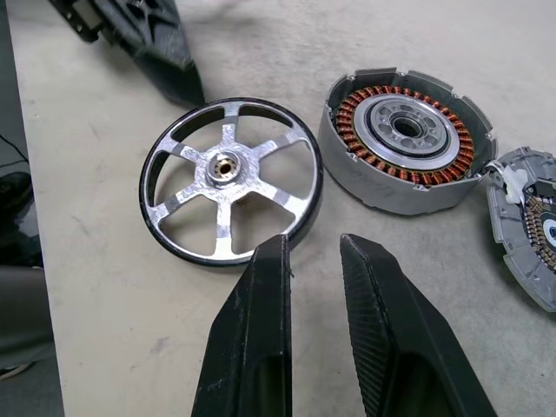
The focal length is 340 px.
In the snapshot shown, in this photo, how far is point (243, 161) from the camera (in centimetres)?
11.2

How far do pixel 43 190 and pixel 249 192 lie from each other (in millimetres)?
76

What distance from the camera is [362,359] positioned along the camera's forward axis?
0.062 m

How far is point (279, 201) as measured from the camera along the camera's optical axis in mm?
105

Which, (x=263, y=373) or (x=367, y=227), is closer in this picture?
(x=263, y=373)

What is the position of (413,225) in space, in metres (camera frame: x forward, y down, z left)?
(0.131, 0.006, -0.054)

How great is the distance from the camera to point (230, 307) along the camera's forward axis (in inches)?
2.47

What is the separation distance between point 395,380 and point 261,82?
0.140 metres

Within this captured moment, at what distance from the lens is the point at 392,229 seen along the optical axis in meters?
0.128

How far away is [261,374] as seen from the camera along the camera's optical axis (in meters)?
0.048

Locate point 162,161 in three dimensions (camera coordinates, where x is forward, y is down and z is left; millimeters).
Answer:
(119, -17, 38)

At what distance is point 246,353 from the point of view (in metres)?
0.050

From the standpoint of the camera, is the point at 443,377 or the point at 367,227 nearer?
the point at 443,377

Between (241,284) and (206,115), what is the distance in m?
0.074

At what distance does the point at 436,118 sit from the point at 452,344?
0.111m

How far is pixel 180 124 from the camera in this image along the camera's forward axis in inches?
4.66

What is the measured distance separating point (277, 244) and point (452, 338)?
0.049 m

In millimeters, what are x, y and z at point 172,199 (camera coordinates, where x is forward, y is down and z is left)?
(108, -3, 31)

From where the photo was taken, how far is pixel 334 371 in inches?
2.59

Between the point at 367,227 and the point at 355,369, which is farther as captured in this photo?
the point at 367,227

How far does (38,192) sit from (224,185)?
6.9 cm
